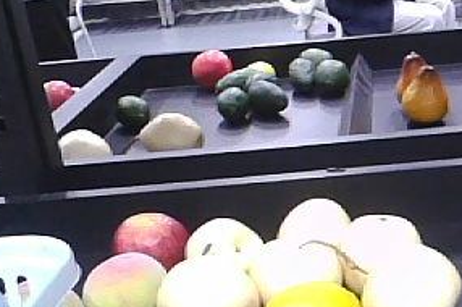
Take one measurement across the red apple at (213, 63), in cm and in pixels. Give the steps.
Real size ≈ 7.6 cm
Endpoints: (195, 80), (224, 54)
Size in the image = √((224 - 195)² + (80 - 54)²) = 39 px
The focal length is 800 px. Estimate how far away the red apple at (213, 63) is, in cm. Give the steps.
Depth = focal length · real size / size in the image = 800 · 7.6 / 39 = 155.9 cm
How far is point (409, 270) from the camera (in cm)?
65.1
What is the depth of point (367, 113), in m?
1.317
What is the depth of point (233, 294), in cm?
66.4
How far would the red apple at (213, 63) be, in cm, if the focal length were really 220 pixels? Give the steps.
Depth = focal length · real size / size in the image = 220 · 7.6 / 39 = 42.9 cm
